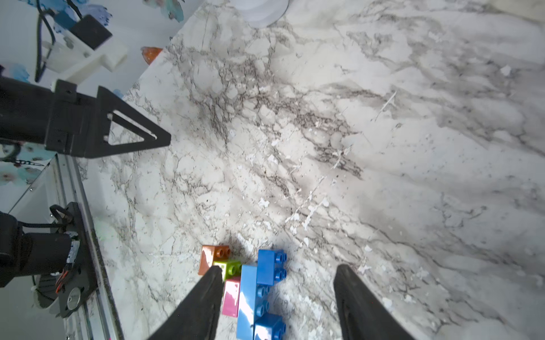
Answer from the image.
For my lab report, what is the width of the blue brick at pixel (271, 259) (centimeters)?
3.0 cm

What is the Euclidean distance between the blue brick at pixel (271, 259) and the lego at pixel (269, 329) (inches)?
2.3 in

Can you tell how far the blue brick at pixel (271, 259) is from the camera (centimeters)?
20.1 cm

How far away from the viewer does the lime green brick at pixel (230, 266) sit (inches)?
8.8 in

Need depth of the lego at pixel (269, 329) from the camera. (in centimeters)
18.5 cm

